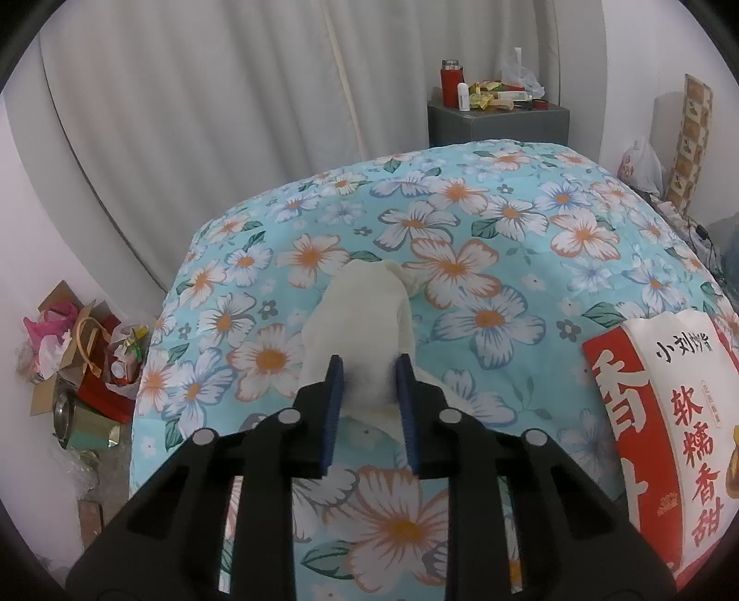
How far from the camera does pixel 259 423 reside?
0.074 meters

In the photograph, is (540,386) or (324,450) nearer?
(324,450)

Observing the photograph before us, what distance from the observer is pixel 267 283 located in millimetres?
235

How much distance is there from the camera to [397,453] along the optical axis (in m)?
0.128

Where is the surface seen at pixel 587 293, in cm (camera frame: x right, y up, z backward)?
(15.6, 0.1, -16.2)

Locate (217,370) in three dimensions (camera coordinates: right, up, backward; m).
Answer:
(-0.113, -0.055, -0.182)

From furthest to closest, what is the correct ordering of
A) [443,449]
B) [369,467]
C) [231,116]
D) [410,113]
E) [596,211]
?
[410,113]
[231,116]
[596,211]
[369,467]
[443,449]

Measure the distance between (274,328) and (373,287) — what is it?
0.089 metres

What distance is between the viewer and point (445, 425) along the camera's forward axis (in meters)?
0.075

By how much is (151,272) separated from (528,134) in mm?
1634

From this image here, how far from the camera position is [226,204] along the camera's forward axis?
37.51 inches

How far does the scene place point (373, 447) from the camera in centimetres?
13.2

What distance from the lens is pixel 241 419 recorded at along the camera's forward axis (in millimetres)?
152

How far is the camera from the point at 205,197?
90.1cm

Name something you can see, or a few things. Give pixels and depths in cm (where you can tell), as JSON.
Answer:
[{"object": "crumpled white tissue", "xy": [358, 324], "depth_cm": 13.8}, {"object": "red-and-white snack bag", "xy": [670, 416]}, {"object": "floral bedspread", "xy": [508, 241], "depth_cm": 21.2}]

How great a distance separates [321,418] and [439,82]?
1.170 m

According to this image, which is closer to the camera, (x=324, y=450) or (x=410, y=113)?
(x=324, y=450)

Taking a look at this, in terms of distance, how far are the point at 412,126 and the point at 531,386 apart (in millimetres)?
1025
